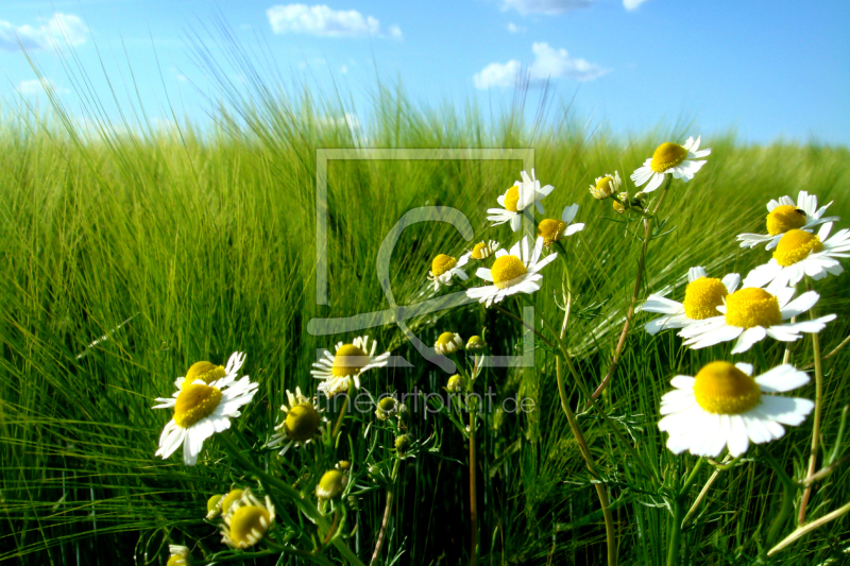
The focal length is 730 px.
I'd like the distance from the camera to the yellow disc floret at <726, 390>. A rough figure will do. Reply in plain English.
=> The yellow disc floret at <726, 390> has a depth from the camera of 103 millimeters.
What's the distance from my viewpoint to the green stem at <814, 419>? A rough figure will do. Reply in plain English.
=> The green stem at <814, 419> sits 135 millimeters from the camera.
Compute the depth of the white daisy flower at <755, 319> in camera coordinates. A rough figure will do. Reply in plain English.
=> The white daisy flower at <755, 319> appears at a camera distance of 120 millimeters.
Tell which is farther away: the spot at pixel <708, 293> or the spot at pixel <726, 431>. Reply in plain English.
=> Comparing the spot at pixel <726, 431> and the spot at pixel <708, 293>, the more distant object is the spot at pixel <708, 293>.
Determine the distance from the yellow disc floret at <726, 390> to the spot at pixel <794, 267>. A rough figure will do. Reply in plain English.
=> Taking depth into account, the yellow disc floret at <726, 390> and the spot at pixel <794, 267> are 48 millimeters apart.
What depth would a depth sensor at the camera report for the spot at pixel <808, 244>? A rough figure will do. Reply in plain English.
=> In this image, the depth of the spot at pixel <808, 244> is roughly 141 millimeters.
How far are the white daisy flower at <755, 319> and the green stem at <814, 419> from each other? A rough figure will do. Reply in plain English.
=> A straight line from the white daisy flower at <755, 319> to the green stem at <814, 419> would be 30 millimeters long.
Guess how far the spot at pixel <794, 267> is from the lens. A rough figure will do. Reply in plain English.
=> Measured from the camera, the spot at pixel <794, 267> is 138 millimeters away.
